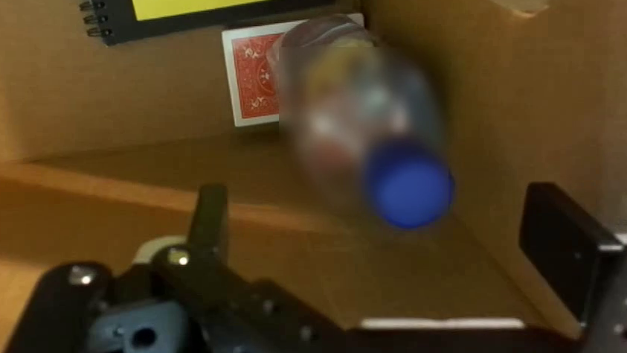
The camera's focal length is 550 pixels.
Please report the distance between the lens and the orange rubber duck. I'd need a view that shows the orange rubber duck, and this one doesn't.
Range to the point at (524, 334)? 10 centimeters
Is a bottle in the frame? yes
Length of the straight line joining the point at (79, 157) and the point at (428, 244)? 25 centimeters
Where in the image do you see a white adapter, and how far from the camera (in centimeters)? No white adapter in view, so I can't say.
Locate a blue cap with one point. (410, 186)
